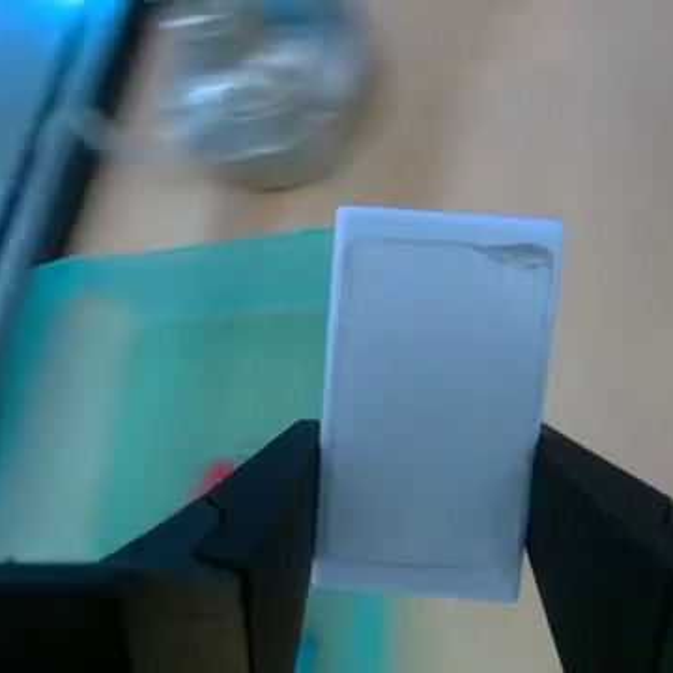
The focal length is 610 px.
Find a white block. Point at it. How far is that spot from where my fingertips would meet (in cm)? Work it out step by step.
Where the fingertips would meet: at (414, 448), depth ≈ 11.0 cm
White block: at (442, 307), depth ≈ 9.1 cm
Ahead = object depth - fingertip depth = 9.1 - 11.0 = -1.9 cm
Right of the fingertips ≈ 0.2 cm
Down from the fingertips ≈ -2.4 cm
Distance = √(ahead² + right² + down²) = √((-1.9)² + 0.2² + (-2.4)²) = 3.1 cm
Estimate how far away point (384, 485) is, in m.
0.095
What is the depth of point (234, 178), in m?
0.347
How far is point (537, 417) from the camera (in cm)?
9.4
